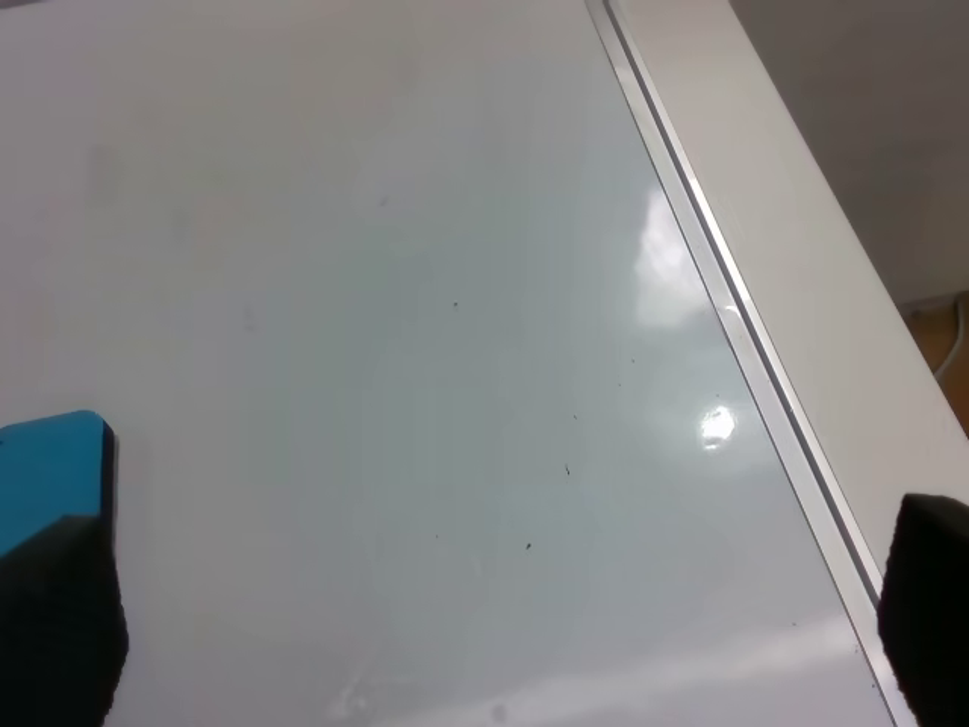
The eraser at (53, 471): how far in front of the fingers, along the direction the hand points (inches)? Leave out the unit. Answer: 9.7
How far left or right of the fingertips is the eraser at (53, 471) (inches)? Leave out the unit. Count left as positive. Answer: 7.3
